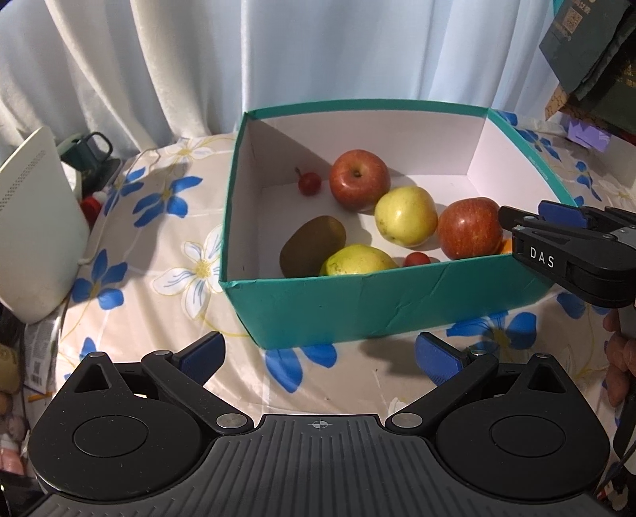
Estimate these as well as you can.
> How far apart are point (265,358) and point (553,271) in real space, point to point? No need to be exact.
around 0.22 meters
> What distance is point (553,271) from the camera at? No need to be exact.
around 0.12 meters
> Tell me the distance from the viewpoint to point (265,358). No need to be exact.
around 0.24 meters
